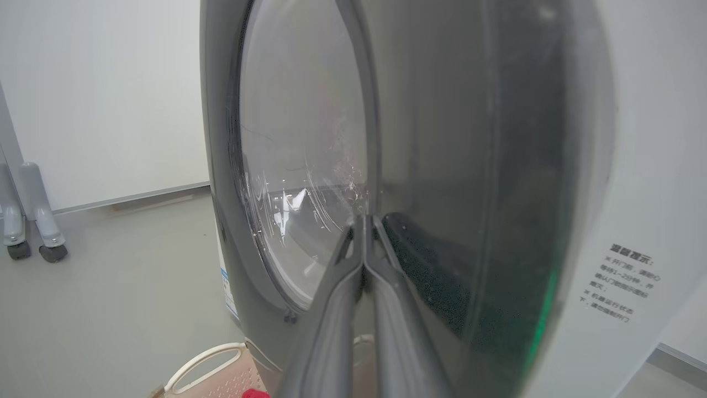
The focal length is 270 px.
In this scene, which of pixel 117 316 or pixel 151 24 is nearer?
pixel 117 316

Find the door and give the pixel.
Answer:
(441,166)

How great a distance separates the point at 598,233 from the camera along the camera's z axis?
16.2cm

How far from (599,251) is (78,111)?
3.754ft

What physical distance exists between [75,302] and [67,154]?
1.535 ft

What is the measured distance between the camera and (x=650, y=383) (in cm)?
55.3

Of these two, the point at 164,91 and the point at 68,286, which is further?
the point at 164,91

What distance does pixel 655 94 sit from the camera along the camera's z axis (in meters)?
0.130

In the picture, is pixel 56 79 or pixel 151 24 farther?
pixel 151 24

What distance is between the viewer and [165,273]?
692 mm

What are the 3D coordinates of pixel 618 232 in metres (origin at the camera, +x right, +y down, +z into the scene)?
(0.154, 0.009, 0.155)

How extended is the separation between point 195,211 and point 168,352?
24.32 inches

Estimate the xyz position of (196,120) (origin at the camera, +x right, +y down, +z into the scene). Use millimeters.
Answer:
(-574, -351, 979)

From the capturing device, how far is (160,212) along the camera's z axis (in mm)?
974

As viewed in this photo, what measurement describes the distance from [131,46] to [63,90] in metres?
0.222

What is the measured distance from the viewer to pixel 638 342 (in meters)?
0.161

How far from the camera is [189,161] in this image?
101.0 cm

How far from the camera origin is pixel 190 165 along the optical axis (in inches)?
40.04
